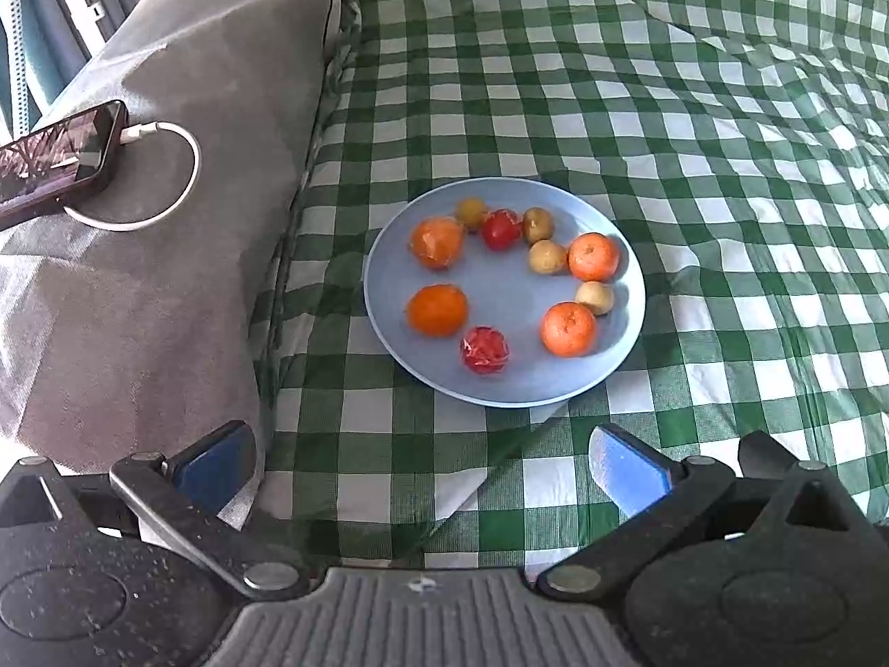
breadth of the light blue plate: 192 mm
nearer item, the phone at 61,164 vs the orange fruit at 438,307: The phone
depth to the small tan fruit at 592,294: 337 mm
